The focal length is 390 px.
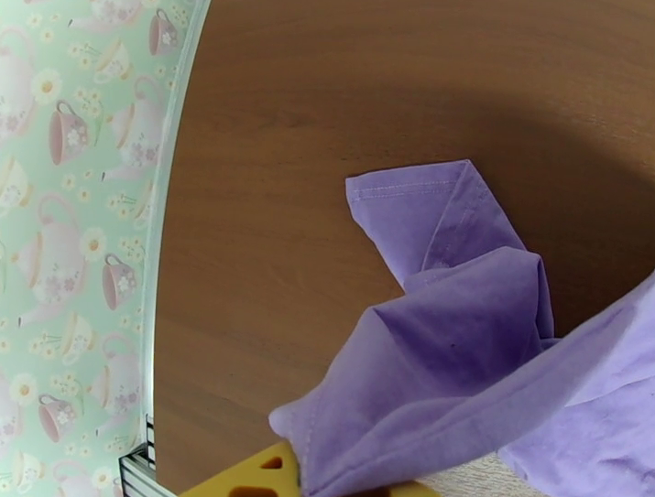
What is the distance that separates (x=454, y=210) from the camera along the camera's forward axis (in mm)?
262

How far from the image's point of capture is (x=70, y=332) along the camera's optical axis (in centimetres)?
35.6

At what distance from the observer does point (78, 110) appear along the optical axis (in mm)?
326

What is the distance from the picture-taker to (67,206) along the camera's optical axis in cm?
33.8

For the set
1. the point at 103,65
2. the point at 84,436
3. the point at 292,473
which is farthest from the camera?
the point at 84,436

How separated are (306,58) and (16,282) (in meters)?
0.361

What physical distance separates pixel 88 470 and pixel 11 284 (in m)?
0.276

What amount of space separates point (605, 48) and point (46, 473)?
732 millimetres

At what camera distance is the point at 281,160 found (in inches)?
12.92

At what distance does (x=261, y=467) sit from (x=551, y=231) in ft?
0.824

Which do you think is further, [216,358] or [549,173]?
[216,358]

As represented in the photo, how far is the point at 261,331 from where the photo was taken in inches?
13.02

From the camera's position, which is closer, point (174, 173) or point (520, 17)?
point (520, 17)

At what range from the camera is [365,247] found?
0.973 feet

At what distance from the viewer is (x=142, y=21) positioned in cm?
36.7

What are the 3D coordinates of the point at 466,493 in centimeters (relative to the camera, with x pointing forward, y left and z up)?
(25.2, -11.7, -20.0)

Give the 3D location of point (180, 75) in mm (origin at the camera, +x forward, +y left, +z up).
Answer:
(438, 189, 227)

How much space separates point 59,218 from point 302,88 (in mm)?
283

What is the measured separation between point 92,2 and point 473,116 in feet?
1.347

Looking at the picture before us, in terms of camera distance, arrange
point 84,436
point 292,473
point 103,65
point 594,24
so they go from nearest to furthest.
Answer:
1. point 292,473
2. point 594,24
3. point 103,65
4. point 84,436

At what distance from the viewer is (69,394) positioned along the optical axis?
35.1 centimetres

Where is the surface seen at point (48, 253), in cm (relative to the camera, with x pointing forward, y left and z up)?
(32.2, 29.2, -0.3)
